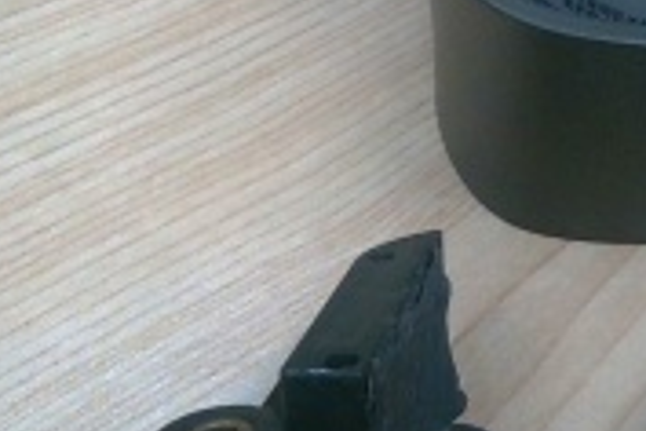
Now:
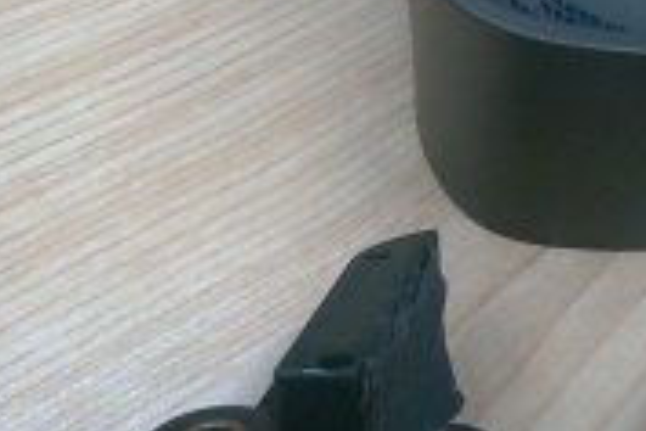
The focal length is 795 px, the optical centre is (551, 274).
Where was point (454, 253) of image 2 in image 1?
[471, 250]
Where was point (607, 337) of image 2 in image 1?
[626, 333]
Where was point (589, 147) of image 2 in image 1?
[609, 143]
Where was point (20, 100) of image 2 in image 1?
[45, 95]
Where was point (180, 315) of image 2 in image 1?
[203, 309]
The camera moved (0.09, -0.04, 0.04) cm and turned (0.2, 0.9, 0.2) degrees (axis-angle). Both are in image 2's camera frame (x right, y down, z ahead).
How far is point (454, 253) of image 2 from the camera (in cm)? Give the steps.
In image 1: (471, 250)
Lens distortion: small
Without the rotation = (471, 250) rotated by (-0.2, -0.9, -0.2) degrees = (458, 253)
Disparity in x = 458 - 454 = 4 px, too small to triangulate
Depth by eye ≈ 11.9 cm
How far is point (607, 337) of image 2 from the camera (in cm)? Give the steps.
In image 1: (626, 333)
Lens distortion: small
Without the rotation = (626, 333) rotated by (-0.2, -0.9, -0.2) degrees = (614, 335)
Disparity in x = 614 - 607 = 7 px, too small to triangulate
Depth by eye ≈ 11.3 cm
